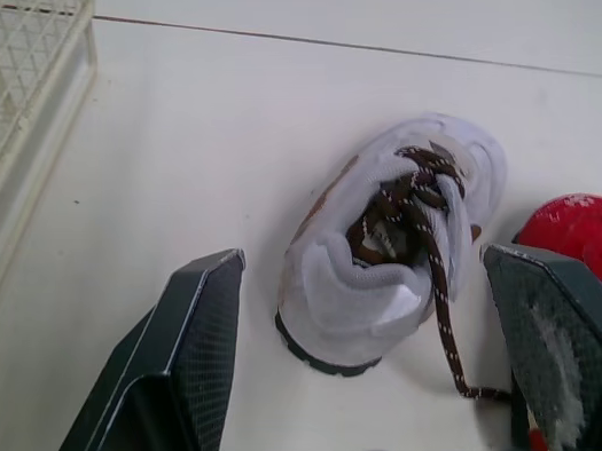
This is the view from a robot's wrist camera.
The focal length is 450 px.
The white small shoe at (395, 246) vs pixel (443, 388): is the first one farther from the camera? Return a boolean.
false
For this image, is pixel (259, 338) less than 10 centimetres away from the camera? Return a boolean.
false
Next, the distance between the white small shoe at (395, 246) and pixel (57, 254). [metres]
0.136 metres
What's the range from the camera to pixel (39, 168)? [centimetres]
20.5 centimetres
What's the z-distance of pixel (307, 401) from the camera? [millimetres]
169 millimetres
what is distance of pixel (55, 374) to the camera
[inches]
6.3 inches
